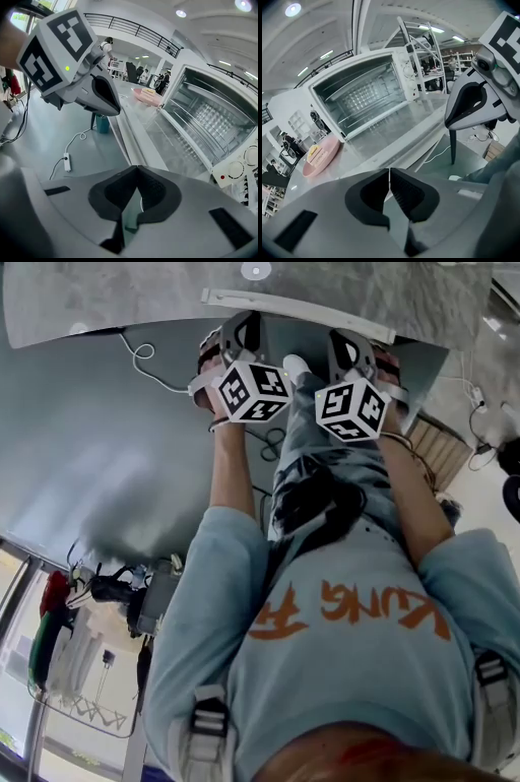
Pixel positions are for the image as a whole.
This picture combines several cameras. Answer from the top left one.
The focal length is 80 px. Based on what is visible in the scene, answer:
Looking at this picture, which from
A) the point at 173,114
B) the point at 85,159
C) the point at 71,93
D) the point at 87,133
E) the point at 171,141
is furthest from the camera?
the point at 87,133

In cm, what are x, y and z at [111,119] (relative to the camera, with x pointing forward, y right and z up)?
(23.9, -5.7, 3.1)

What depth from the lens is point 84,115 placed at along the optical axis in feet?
4.193

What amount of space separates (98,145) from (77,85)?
96.7 cm

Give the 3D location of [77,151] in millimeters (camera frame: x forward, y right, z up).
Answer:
(818, -611, -265)

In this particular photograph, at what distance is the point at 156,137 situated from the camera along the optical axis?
0.765 ft

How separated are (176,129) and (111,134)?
0.974 metres

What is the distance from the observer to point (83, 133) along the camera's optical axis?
1016mm

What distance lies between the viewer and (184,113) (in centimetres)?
39.4

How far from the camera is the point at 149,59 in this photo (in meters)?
4.010

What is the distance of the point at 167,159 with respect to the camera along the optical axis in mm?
184

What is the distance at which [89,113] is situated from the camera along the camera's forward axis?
1346 millimetres

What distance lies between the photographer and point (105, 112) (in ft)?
0.468

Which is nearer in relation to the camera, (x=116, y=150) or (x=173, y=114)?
(x=173, y=114)

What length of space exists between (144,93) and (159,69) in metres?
5.506

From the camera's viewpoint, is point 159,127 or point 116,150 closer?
point 159,127

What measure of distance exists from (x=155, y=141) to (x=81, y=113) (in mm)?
1487

